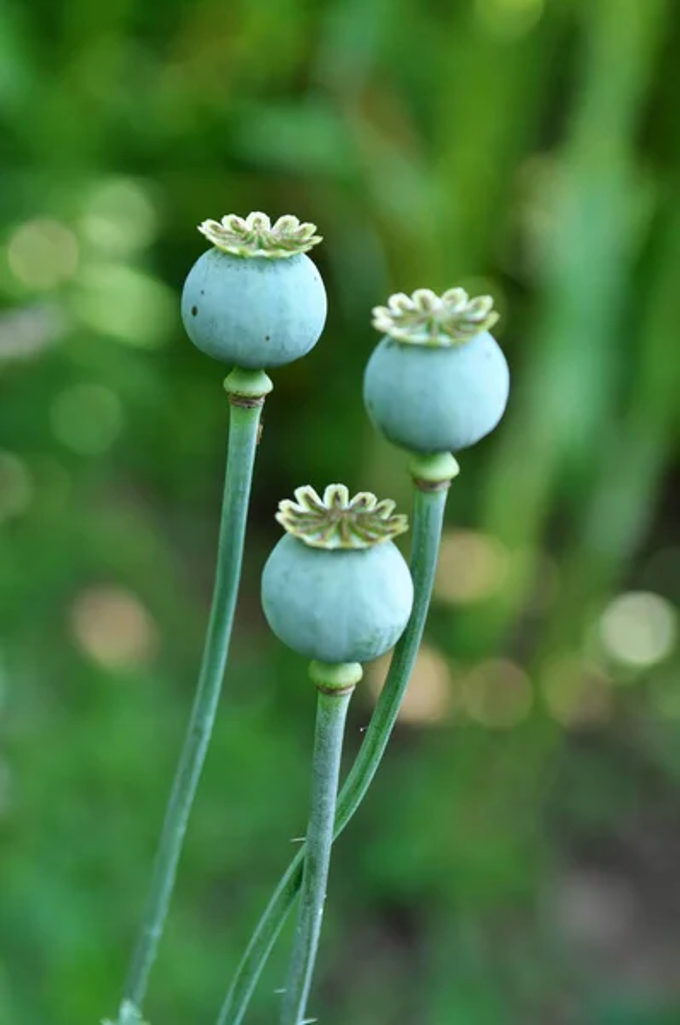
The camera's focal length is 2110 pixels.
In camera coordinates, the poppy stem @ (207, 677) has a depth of 22.7 in.
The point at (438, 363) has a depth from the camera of 20.3 in.
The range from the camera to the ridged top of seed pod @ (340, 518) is 20.3 in.
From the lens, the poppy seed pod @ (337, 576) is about 20.2 in away.
